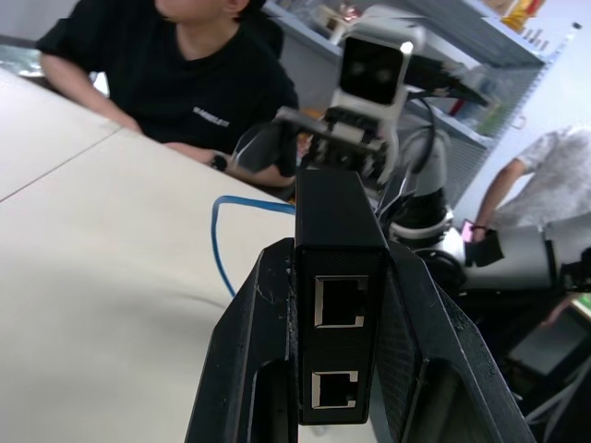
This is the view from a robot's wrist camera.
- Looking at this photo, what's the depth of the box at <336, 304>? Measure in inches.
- 3 in
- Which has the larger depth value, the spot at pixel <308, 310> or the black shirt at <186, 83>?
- the black shirt at <186, 83>
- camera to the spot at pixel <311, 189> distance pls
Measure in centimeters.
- 10 cm
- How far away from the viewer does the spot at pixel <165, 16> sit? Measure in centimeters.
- 80 cm
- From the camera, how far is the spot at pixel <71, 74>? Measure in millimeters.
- 806 mm
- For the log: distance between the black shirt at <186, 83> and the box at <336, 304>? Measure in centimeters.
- 89 cm
